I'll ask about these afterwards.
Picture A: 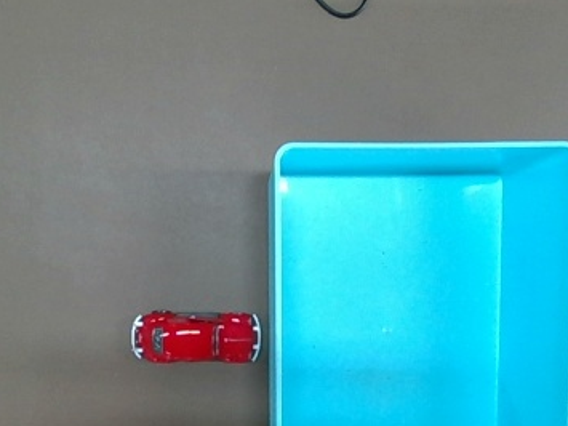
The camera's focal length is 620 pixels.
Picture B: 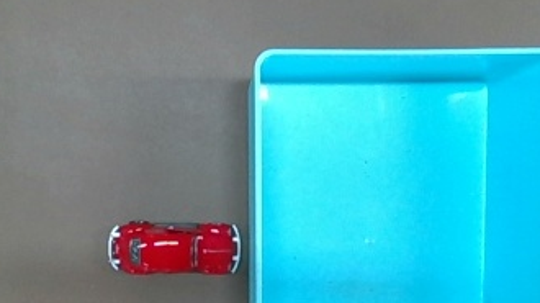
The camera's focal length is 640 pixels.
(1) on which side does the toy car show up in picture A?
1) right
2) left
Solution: 2
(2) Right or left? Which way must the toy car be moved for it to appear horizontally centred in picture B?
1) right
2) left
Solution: 1
